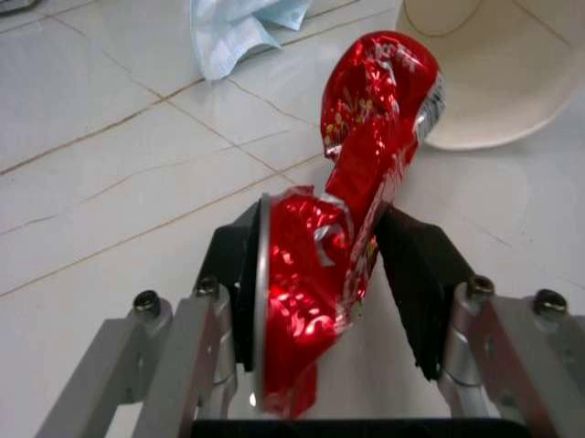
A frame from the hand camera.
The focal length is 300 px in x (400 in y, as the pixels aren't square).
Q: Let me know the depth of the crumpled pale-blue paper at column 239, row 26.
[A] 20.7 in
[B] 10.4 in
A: [B]
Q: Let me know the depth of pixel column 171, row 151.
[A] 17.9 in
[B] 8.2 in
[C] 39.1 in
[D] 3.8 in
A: [B]
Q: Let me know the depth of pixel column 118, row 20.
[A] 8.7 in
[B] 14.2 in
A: [B]
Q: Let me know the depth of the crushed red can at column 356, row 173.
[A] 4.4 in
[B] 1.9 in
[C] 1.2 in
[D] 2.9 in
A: [A]
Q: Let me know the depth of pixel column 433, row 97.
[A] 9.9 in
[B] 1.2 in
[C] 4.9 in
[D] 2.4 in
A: [C]
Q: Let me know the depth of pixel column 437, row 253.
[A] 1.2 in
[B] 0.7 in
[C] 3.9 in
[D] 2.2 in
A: [C]
